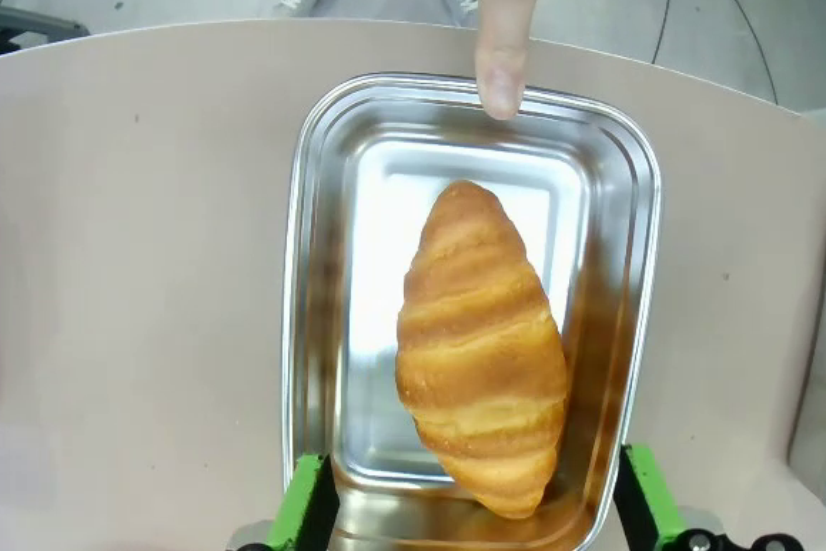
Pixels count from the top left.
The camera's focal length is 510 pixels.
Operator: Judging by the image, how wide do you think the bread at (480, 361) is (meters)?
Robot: I'd say 0.063 m.
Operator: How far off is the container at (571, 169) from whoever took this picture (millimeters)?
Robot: Around 214 mm.
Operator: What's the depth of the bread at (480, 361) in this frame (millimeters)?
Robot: Around 185 mm.
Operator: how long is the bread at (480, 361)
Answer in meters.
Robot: Around 0.132 m, longest side.
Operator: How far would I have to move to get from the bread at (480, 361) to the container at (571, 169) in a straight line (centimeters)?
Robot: 9.6 cm
